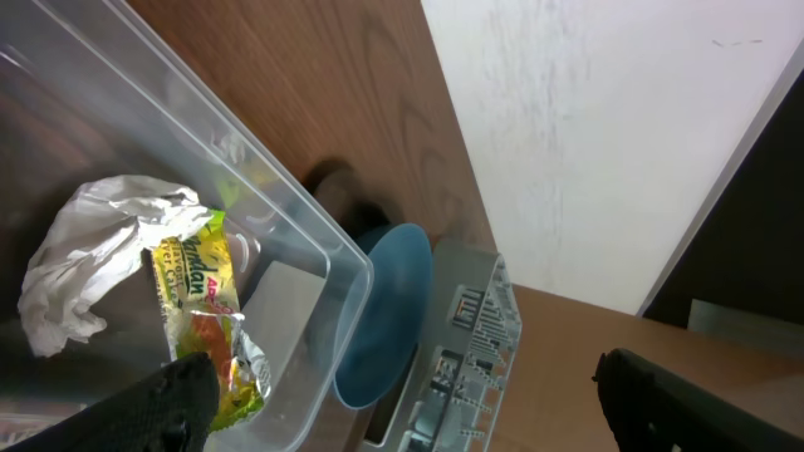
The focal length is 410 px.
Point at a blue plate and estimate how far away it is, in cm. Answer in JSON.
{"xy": [386, 334], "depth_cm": 51.0}
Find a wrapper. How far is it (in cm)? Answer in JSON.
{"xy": [194, 270], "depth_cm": 24.0}
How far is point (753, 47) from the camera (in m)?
0.38
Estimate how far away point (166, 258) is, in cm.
22.8
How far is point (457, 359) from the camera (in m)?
0.57
